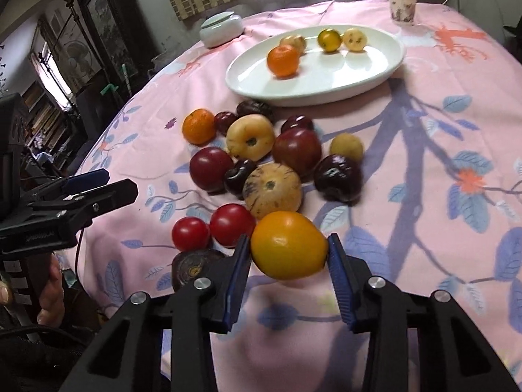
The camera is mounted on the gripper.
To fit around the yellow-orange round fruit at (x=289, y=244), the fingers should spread 4 cm.
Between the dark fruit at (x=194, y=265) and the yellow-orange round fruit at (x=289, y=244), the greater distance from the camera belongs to the dark fruit.
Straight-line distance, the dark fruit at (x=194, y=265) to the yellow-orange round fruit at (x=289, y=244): 8 cm.
